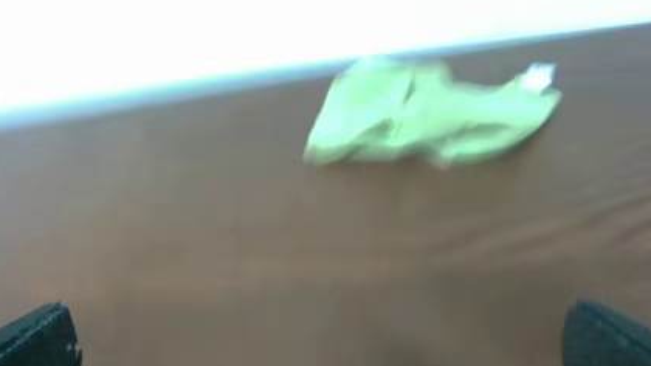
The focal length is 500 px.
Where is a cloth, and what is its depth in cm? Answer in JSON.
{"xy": [397, 112], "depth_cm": 49.7}
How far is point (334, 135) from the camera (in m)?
0.494
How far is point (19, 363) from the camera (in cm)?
7.8
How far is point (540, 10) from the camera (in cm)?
60.7
